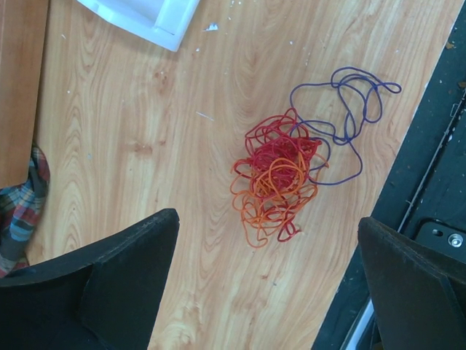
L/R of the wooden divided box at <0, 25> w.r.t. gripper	left
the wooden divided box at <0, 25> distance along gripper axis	24.3 centimeters
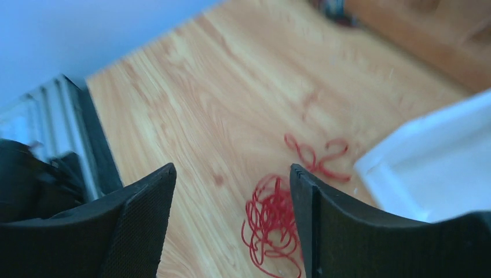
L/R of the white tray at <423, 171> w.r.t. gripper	right
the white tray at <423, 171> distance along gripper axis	6.7 centimeters
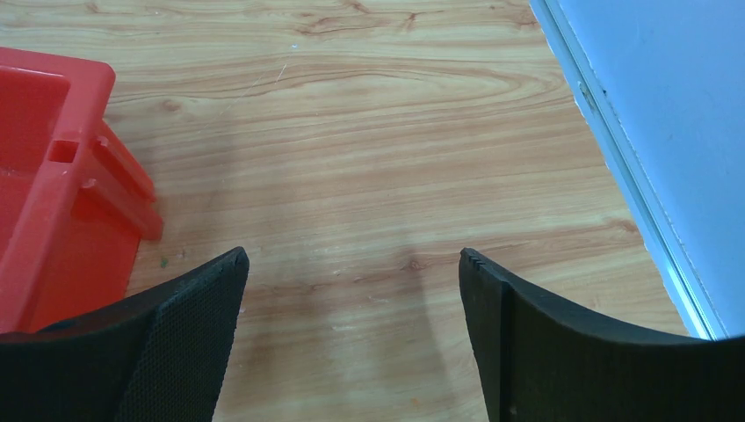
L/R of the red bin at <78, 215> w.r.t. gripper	left
